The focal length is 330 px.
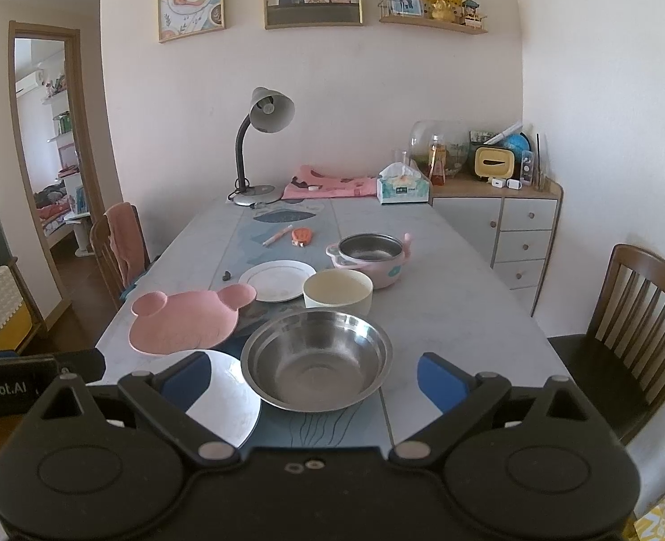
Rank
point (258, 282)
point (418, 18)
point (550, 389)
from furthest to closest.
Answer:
1. point (418, 18)
2. point (258, 282)
3. point (550, 389)

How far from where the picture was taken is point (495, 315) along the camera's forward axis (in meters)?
0.530

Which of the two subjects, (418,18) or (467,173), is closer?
(418,18)

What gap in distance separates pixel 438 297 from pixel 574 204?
931 millimetres

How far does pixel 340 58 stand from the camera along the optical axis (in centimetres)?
112.3

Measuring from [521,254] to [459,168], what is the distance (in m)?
0.432

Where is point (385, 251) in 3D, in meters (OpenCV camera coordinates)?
(0.106, -0.038, 0.657)

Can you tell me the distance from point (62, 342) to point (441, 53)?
257.9 cm

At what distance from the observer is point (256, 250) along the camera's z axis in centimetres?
79.5

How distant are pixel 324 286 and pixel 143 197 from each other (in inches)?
46.44

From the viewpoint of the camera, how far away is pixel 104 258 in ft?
3.283

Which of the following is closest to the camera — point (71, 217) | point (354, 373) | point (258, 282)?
point (354, 373)

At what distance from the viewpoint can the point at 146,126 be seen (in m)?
1.162

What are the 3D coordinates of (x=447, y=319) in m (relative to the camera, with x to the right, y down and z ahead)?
(0.193, 0.082, 0.530)

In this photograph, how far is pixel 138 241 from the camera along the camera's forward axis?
4.146 ft

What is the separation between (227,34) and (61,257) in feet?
9.919

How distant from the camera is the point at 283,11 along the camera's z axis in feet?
3.242

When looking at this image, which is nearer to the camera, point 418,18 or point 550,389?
point 550,389

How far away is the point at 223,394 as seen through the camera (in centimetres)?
38.9

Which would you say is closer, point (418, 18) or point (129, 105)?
point (418, 18)

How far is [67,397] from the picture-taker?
0.206ft

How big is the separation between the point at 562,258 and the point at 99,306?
8.880 ft

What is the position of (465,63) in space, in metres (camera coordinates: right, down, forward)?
(0.579, -0.886, 1.145)
